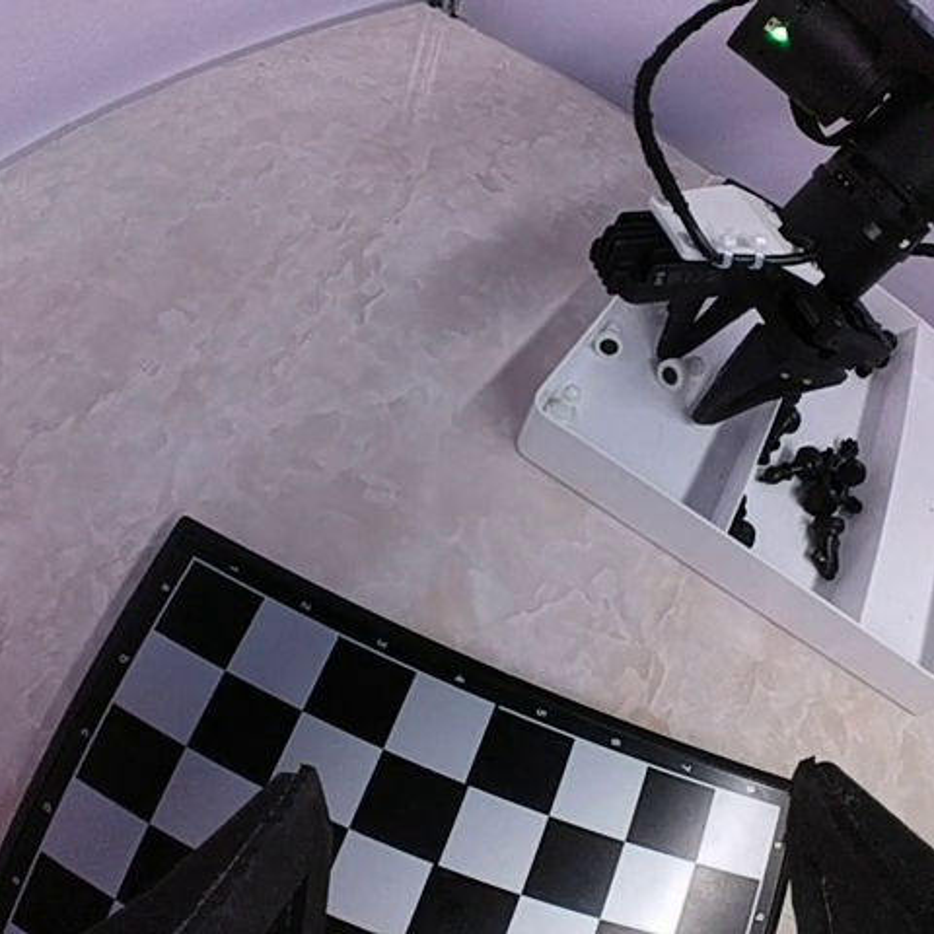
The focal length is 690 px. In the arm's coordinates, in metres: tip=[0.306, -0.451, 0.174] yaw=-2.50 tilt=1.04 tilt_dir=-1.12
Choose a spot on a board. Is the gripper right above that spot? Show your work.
Board: pixel (499, 808)
Where the gripper would land: (427, 832)
Error right in the image ≈ 0.025 m
Error up in the image ≈ 0.010 m
Image right, in the arm's axes = (cos(yaw), sin(yaw)) = (cos(-2.50), sin(-2.50)) = (-0.801, -0.598)
Image up, in the arm's axes = (-sin(yaw), cos(yaw)) = (0.598, -0.801)
Move = error right × image right + error up × image up = 0.025 × (-0.801, -0.598) + 0.010 × (0.598, -0.801) = (-0.014, -0.023) m
Target = tip + move = (0.306, -0.451) + (-0.014, -0.023) = (0.292, -0.474) m
Distance to move = √((-0.014)² + (-0.023)²) = 0.027 m
Lined up (within 0.02 m)? 0.027 ≥ 0.02, so no
